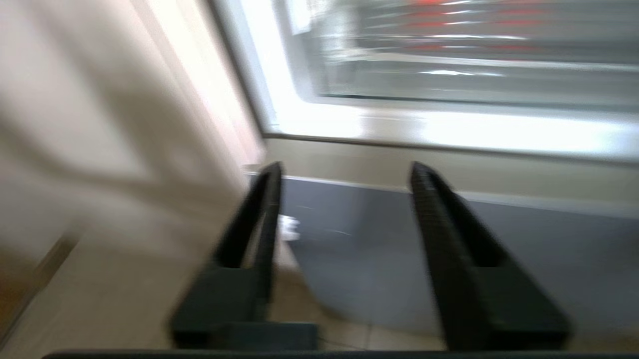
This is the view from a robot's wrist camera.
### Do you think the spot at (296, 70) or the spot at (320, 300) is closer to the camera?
The spot at (296, 70)

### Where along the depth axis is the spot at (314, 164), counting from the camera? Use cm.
Approximately 42.4 cm

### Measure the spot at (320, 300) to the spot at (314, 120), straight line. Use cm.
Approximately 64.3 cm

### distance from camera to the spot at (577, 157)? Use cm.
Approximately 37.8 cm

